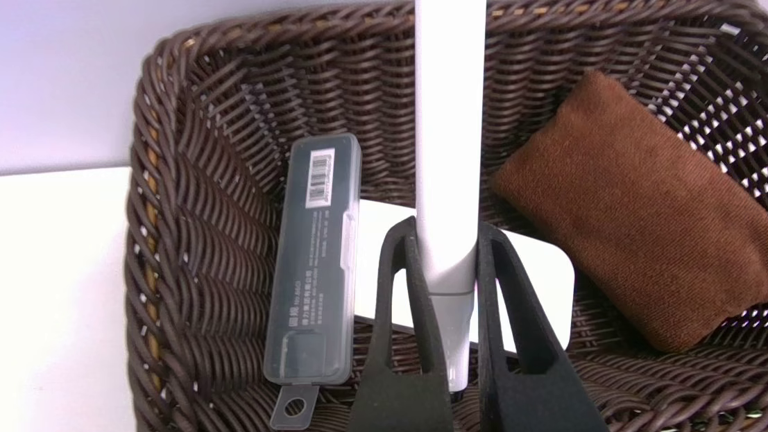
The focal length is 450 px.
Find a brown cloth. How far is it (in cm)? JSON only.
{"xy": [658, 226], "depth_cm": 20.2}
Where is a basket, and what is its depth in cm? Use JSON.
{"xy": [258, 82], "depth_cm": 20.5}
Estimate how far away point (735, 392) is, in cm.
14.9
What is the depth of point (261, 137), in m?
0.226
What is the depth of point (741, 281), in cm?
19.5
